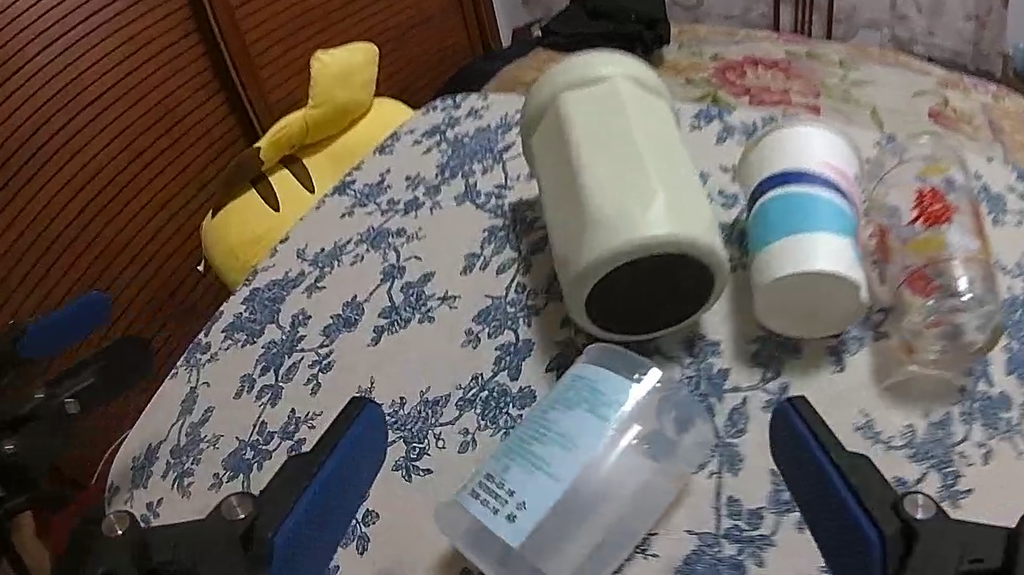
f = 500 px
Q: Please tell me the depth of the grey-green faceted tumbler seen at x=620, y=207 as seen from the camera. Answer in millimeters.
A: Maybe 188 millimeters.
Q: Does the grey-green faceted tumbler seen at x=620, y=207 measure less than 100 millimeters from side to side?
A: yes
